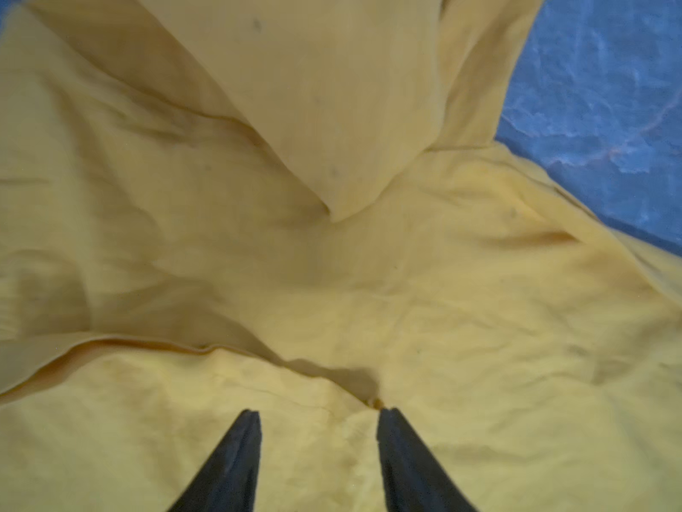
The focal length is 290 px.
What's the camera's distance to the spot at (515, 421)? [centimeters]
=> About 16 centimeters from the camera.
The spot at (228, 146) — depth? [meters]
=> Looks like 0.13 meters.
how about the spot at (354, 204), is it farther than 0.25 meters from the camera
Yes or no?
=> No.
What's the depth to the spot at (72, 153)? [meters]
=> Somewhere near 0.12 meters.
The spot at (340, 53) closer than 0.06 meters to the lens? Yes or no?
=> No.
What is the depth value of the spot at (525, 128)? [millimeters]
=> The spot at (525, 128) sits about 156 millimeters away.
